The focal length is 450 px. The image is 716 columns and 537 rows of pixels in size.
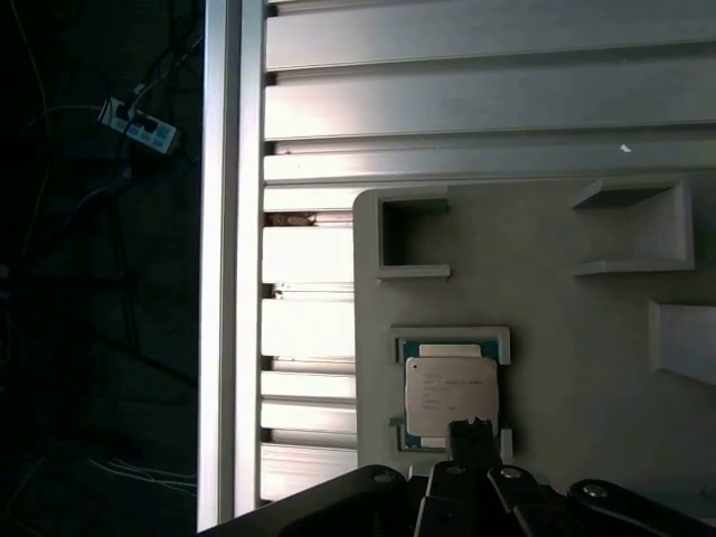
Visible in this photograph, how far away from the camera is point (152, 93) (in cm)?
125.5

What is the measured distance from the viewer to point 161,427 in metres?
1.201

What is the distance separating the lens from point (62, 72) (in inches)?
52.66

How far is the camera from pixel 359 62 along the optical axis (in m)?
0.241

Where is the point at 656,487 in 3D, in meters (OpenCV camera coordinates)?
(0.133, 0.093, 0.194)

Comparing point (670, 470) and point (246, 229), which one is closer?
point (670, 470)

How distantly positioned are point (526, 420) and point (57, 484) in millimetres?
1522

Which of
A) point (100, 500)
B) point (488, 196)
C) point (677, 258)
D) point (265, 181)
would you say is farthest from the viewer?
point (100, 500)

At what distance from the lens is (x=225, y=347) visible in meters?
0.247

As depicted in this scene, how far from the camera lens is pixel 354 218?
23.2 cm

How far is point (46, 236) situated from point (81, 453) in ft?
2.124

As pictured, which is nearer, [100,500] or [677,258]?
[677,258]

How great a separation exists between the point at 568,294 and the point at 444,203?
0.073 m

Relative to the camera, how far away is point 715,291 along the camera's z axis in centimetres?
19.5

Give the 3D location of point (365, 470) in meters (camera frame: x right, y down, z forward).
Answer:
(0.002, 0.049, 0.112)

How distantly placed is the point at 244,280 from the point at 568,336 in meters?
0.169

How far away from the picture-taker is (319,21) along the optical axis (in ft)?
0.812

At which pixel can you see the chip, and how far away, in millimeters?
[450,394], 203 millimeters
